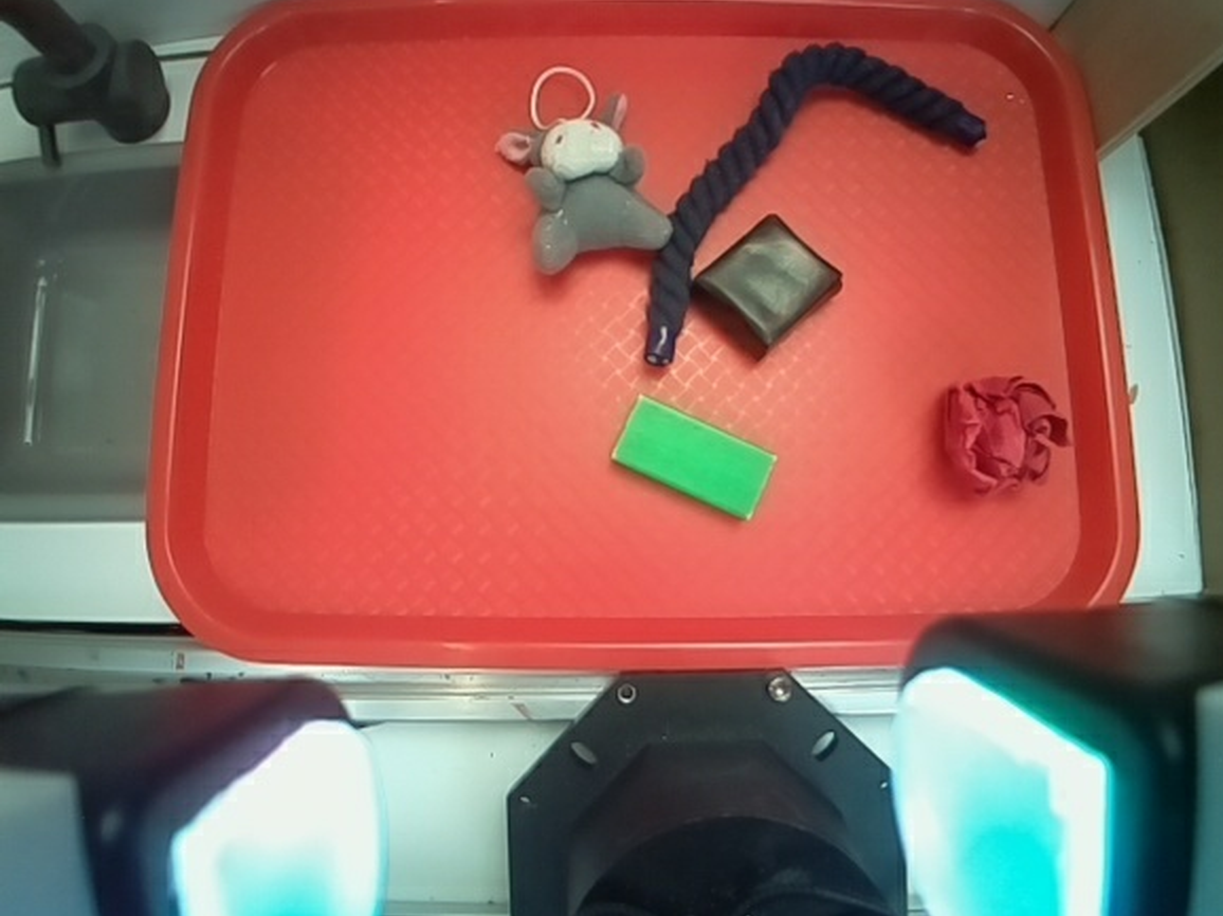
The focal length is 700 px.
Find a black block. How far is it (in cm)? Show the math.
Pixel: (769, 282)
Endpoints: (732, 246), (803, 316)
Span in the image = sqrt((803 - 732)^2 + (316 - 246)^2) = 100 px
Actual span: about 4.1 cm
Depth = focal length * actual span / span in the image = 700 * 4.1 / 100 = 28.7 cm
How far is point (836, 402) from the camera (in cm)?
29.8
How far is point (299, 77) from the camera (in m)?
0.305
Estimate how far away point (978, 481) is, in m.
0.273
